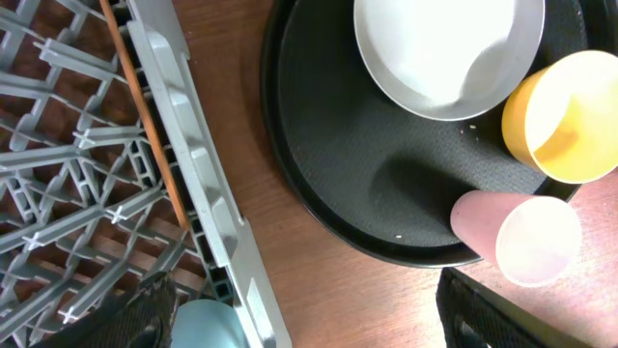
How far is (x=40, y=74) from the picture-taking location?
26.5cm

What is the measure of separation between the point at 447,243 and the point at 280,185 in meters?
0.191

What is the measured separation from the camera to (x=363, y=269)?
0.333 metres

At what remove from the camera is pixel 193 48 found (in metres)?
0.280

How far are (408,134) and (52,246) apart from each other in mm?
353

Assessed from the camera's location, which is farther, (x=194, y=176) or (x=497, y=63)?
(x=497, y=63)

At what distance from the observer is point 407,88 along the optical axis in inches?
12.07

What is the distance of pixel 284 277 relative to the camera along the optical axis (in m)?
0.323

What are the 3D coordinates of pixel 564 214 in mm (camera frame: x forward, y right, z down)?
(255, 209, 32)

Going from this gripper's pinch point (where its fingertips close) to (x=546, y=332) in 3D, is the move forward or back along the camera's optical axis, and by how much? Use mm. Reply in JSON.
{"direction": "back", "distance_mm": 37}

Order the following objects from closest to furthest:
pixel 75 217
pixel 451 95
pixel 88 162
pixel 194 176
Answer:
pixel 194 176 < pixel 75 217 < pixel 88 162 < pixel 451 95

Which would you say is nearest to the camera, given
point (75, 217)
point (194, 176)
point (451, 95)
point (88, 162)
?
point (194, 176)

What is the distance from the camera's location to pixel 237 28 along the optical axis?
0.926 ft

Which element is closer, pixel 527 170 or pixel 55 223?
pixel 55 223

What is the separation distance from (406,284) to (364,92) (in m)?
0.210

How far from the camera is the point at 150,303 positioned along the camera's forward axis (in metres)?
0.080

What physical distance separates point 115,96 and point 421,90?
28.4 cm

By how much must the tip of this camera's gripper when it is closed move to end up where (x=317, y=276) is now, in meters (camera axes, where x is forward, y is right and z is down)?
(0.232, 0.008, 0.073)

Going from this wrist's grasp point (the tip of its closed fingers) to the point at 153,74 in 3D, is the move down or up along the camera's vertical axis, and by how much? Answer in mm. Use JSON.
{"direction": "up", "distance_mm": 93}

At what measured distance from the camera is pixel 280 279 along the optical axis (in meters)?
0.323

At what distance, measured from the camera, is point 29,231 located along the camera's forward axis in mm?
264

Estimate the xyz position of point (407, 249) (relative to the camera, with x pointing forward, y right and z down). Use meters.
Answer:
(0.327, 0.101, 0.079)

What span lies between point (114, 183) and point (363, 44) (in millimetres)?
257

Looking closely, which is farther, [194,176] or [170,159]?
[170,159]

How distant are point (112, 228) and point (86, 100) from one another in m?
0.117

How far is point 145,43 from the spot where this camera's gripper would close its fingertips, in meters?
0.170

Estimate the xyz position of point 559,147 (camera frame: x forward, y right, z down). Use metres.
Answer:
(0.334, 0.268, -0.029)
